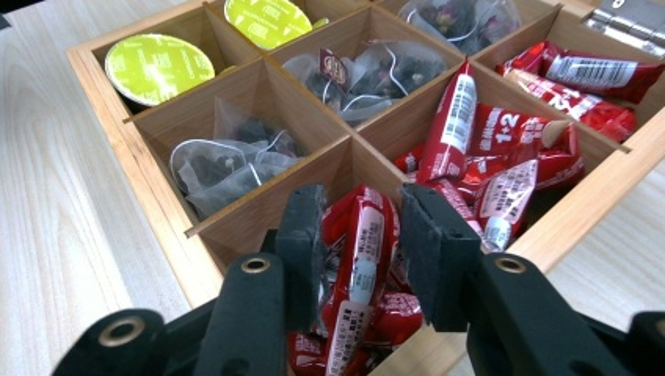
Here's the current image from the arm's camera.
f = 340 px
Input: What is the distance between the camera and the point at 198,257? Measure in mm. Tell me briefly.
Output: Around 109 mm.
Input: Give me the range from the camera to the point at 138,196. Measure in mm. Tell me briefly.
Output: Roughly 124 mm from the viewpoint.
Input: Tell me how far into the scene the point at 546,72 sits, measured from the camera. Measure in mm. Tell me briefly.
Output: That's 170 mm.
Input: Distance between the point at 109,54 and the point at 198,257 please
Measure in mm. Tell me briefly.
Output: Estimated: 135 mm.
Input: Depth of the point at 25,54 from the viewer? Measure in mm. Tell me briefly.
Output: It's roughly 319 mm from the lens.
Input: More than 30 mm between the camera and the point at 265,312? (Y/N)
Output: Y.
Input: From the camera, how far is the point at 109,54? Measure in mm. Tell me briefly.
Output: Estimated at 176 mm.
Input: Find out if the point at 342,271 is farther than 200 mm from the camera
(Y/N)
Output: N.
